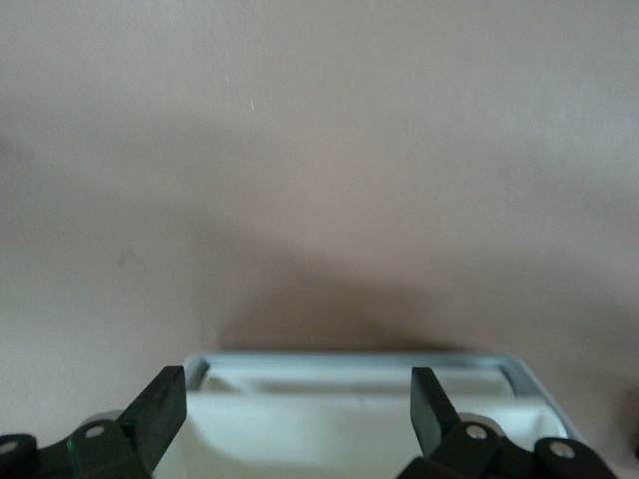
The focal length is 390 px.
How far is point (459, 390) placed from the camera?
1.032 feet

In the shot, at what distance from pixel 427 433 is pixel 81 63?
34.3 centimetres

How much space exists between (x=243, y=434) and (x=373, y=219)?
18.3 centimetres

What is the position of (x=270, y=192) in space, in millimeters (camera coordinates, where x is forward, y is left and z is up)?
(311, 42, 41)

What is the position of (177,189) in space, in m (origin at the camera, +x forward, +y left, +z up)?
(0.317, 0.119, 0.045)

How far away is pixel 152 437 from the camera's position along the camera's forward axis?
4.78 inches

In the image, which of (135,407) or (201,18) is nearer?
(135,407)

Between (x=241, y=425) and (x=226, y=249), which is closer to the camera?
(x=241, y=425)

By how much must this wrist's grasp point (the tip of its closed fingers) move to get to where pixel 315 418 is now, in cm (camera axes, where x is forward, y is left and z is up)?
(8.9, -0.5, -5.3)

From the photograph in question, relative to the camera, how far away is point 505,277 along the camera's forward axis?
313 millimetres

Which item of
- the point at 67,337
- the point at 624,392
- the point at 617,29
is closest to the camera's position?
the point at 617,29

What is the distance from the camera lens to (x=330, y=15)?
27.1 cm

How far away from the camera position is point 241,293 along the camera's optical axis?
1.112 ft

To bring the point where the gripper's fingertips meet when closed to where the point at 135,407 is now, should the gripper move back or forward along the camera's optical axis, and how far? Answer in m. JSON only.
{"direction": "back", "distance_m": 0.046}

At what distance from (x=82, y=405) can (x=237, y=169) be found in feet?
0.974

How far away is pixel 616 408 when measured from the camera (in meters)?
0.337

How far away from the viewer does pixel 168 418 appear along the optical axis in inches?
5.27

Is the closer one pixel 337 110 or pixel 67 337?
pixel 337 110

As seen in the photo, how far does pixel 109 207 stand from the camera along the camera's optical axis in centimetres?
32.7

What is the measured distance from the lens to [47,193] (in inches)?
12.92

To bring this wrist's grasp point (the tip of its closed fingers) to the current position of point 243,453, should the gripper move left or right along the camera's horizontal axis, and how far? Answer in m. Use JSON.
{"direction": "left", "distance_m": 0.044}

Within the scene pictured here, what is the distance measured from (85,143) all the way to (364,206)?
0.233 metres

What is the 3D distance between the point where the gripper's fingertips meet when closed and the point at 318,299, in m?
0.170

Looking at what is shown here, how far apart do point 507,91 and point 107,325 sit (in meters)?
0.392

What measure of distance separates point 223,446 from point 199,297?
129 millimetres

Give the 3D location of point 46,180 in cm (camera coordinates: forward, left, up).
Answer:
(32.5, 23.4, 5.4)

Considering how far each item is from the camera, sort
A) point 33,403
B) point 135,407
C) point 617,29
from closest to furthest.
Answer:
point 135,407 → point 617,29 → point 33,403
